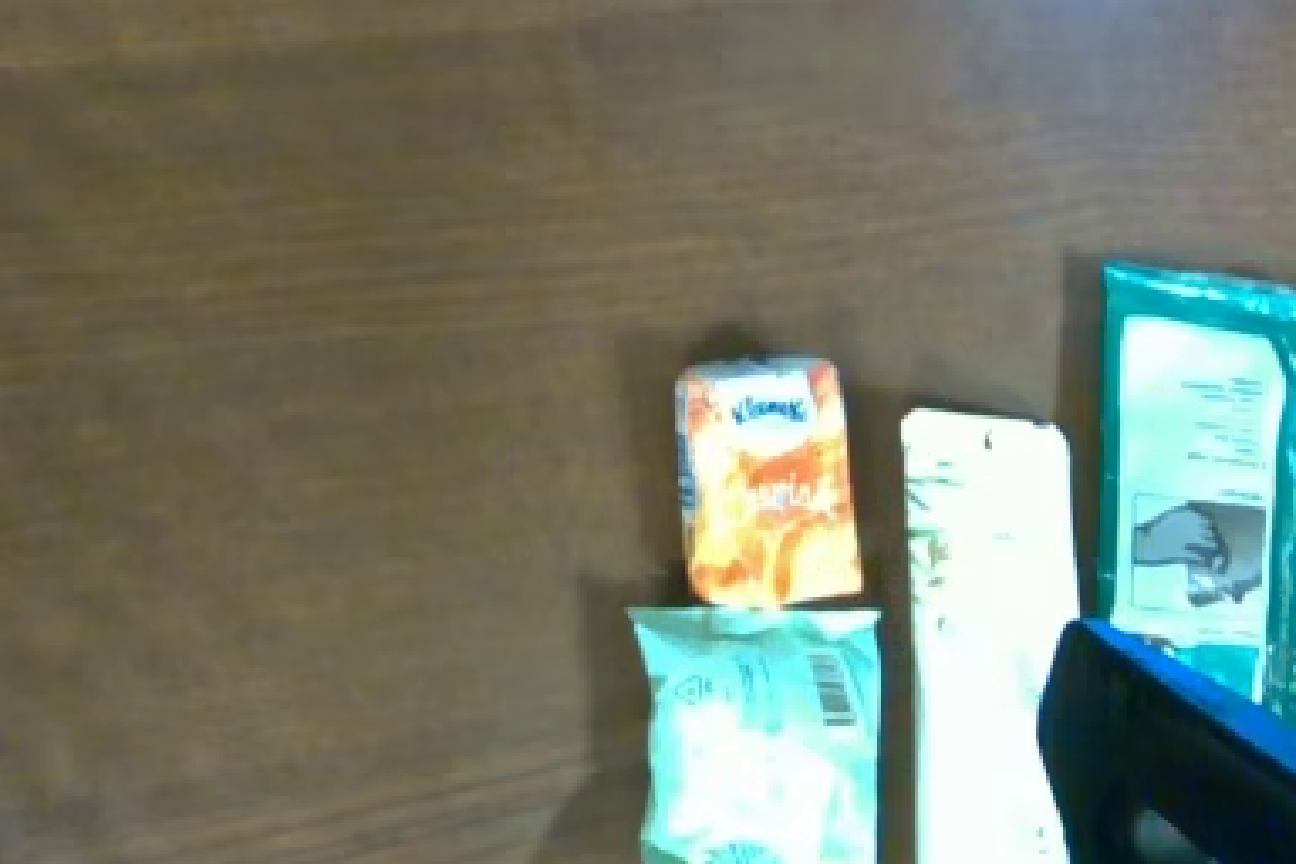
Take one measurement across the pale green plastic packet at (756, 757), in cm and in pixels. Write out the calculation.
Physical size ≈ 7.0 cm
Edges: (653, 757), (875, 757)
Size in pixels = 875 - 653 = 222 px
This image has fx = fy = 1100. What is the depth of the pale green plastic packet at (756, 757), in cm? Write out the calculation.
Distance from the camera = focal length * physical size / size in pixels = 1100 * 7.0 / 222 = 34.7 cm
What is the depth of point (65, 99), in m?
0.362
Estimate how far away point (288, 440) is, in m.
0.360
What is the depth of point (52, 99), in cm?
36.1
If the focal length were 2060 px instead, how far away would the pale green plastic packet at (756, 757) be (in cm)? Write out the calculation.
Distance from the camera = focal length * physical size / size in pixels = 2060 * 7.0 / 222 = 65.0 cm
